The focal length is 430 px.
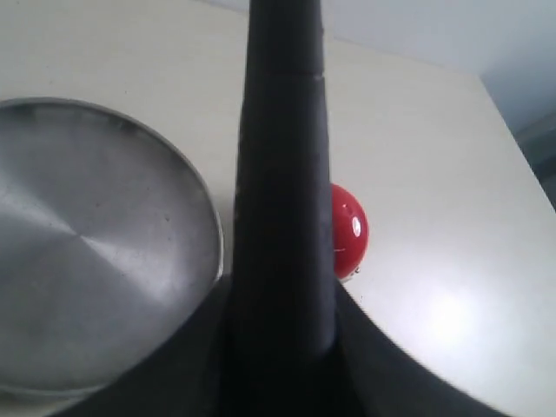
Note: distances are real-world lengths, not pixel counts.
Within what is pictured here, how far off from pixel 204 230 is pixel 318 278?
263mm

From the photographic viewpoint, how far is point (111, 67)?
0.371 m

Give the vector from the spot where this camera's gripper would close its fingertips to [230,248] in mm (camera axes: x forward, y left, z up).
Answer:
(236, 40, -18)

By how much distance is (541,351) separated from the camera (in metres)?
0.558

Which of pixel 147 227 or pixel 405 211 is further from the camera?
pixel 405 211

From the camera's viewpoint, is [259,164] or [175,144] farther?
[175,144]

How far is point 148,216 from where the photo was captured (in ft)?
1.055

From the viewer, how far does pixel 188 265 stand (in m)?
0.318

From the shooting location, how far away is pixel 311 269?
79mm

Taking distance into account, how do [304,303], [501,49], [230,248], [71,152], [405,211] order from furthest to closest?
[501,49] → [405,211] → [230,248] → [71,152] → [304,303]

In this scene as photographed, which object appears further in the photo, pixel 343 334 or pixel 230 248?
pixel 230 248

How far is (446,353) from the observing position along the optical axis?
44.9 centimetres

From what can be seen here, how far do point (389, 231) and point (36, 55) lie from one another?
15.09 inches

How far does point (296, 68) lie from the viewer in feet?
0.281

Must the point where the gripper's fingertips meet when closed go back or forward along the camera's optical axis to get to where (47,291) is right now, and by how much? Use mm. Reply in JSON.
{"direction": "forward", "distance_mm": 141}

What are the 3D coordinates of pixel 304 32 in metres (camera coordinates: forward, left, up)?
(0.089, -0.006, 0.032)

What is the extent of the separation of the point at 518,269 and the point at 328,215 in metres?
0.644

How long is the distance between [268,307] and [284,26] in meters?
0.056

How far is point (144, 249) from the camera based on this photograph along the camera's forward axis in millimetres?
309

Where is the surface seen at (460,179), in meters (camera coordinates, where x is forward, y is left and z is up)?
(0.652, -0.278, 0.015)

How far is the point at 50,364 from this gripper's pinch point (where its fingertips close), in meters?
0.186

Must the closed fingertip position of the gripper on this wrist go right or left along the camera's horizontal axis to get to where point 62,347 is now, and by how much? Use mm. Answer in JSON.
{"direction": "left", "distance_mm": 125}

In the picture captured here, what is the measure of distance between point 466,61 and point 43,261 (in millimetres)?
791

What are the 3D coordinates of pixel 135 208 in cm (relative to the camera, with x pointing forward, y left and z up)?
(31.9, 10.4, -1.4)

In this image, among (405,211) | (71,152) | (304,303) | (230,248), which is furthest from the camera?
(405,211)

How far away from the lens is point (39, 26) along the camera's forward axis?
349 millimetres
